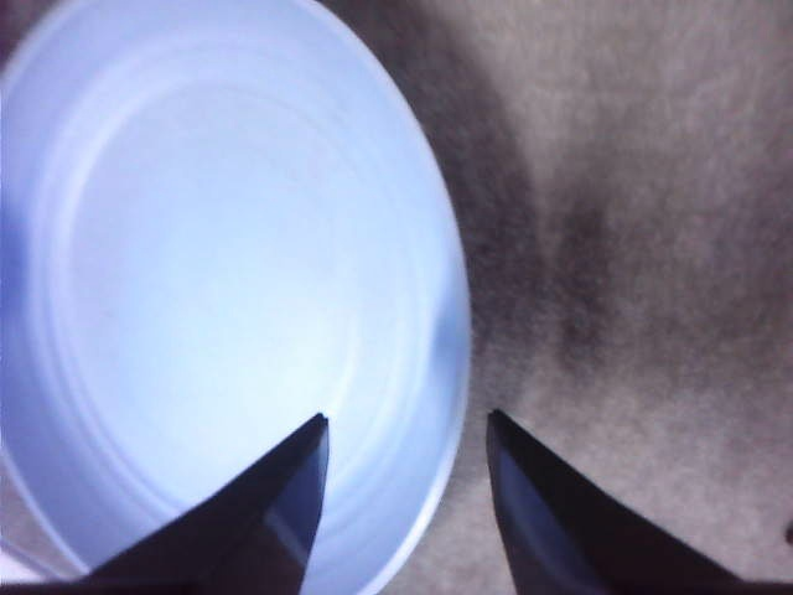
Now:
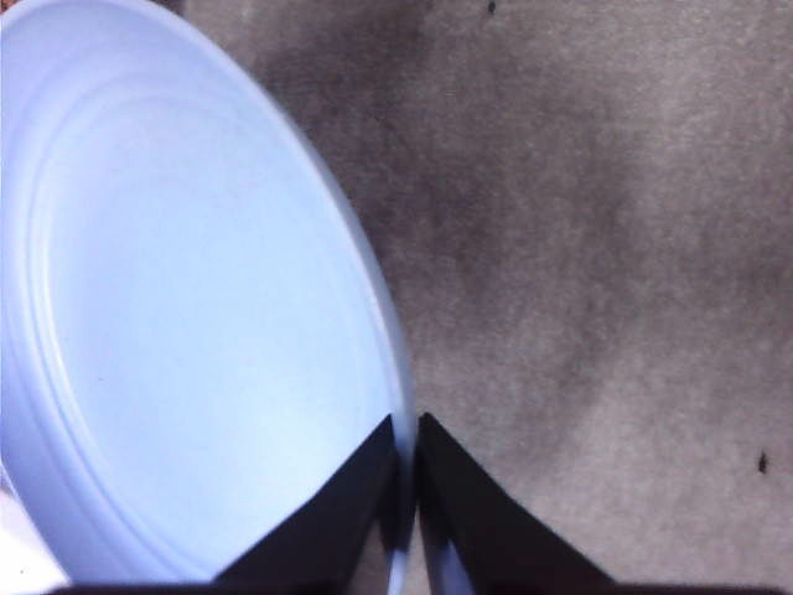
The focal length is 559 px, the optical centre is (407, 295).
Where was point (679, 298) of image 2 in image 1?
[686, 323]
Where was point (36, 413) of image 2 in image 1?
out of view
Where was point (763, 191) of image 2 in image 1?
out of view
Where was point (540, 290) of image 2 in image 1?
[510, 310]
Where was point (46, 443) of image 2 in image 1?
out of view
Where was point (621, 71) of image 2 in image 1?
[608, 19]
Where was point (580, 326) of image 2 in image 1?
[560, 356]
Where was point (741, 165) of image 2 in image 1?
[770, 147]
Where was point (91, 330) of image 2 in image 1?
out of view
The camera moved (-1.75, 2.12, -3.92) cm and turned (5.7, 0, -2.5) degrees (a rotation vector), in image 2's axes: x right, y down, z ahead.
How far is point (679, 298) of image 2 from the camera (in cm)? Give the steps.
In image 1: (686, 323)
Lens distortion: small
Corrected for the turn = (686, 323) rotated by (-5.7, 0, 2.5) degrees = (686, 392)
Shift in y = 392 − 298 = 94 px
Pixels from centre = 392 − 295 = 97 px
Depth = (focal length × move down − pixels from centre × move ahead) ÷ shift = (559 × 2.12 − 97 × (-3.92)) ÷ 94 = (1185.08 − (-380.24)) ÷ 94 = 1565.32 ÷ 94 = 16.7 cm
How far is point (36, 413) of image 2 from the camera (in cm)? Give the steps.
In image 1: out of view, so can't triangulate
Depth ≈ 21.6 cm
